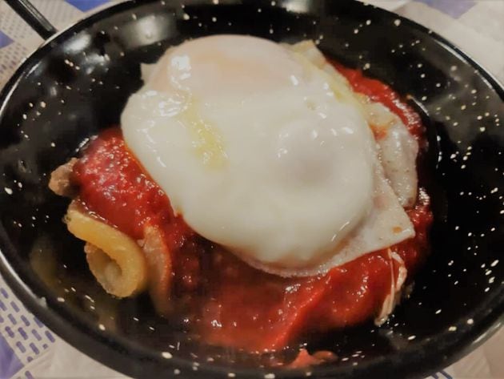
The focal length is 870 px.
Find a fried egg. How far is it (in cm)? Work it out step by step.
Pixel: (265, 153)
Edge pixels: (150, 71), (390, 244)
Span in pixels = sqrt((390 - 150)^2 + (244 - 71)^2) = 296 px
True span ≈ 10.1 cm
Distance = focal length * true span / span in pixels = 870 * 10.1 / 296 = 29.7 cm
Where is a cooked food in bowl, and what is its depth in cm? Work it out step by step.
Pixel: (254, 192)
Edge pixels: (50, 183), (427, 202)
Span in pixels = sqrt((427 - 50)^2 + (202 - 183)^2) = 377 px
True span ≈ 12.8 cm
Distance = focal length * true span / span in pixels = 870 * 12.8 / 377 = 29.5 cm
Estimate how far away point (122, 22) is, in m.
0.354
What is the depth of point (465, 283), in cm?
29.0
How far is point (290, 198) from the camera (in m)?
0.290
